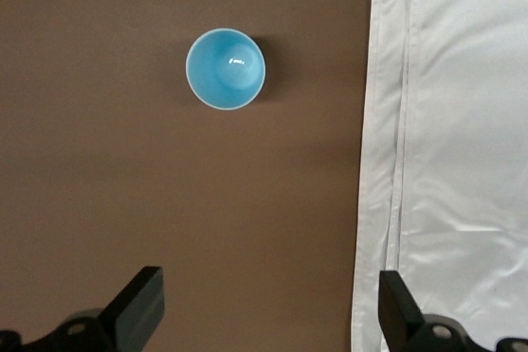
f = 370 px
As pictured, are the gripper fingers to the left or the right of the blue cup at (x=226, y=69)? Right.
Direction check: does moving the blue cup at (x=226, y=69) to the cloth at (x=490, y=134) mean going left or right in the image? Right.
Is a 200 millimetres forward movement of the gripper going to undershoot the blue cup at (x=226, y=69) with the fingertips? Yes.
